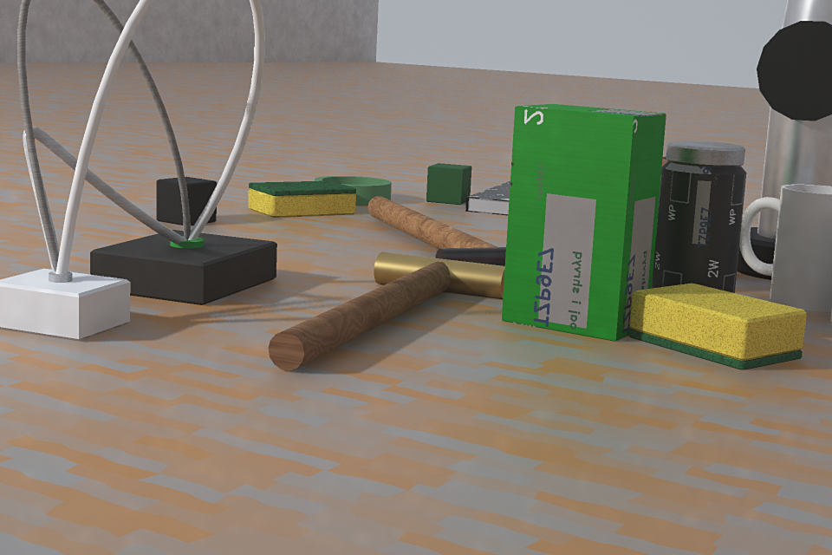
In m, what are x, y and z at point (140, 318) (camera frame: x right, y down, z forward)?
(-0.197, 0.029, 0.931)

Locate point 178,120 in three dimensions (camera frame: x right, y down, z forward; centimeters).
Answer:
(-47.1, -31.0, 257.8)

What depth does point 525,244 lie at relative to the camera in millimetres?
959

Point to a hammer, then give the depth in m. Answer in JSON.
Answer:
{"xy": [384, 303], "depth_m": 0.928}

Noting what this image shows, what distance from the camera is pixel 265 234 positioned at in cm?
130.9

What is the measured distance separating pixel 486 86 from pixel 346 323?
3.842 metres

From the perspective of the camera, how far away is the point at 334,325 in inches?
33.50

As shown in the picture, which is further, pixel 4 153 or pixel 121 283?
pixel 4 153

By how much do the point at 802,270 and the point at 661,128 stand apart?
210 mm

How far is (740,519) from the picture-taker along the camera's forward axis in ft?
1.971

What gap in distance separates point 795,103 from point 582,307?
363 millimetres

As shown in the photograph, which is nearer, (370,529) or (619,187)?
(370,529)

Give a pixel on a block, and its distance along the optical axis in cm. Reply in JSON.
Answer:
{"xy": [448, 183], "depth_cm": 158.9}

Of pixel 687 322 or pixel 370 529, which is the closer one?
pixel 370 529

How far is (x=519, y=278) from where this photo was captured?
966mm

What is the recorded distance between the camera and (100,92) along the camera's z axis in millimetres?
880

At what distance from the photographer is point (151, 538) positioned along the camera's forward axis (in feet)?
1.795

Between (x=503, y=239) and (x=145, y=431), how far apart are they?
714 millimetres

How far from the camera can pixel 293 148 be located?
2.156m
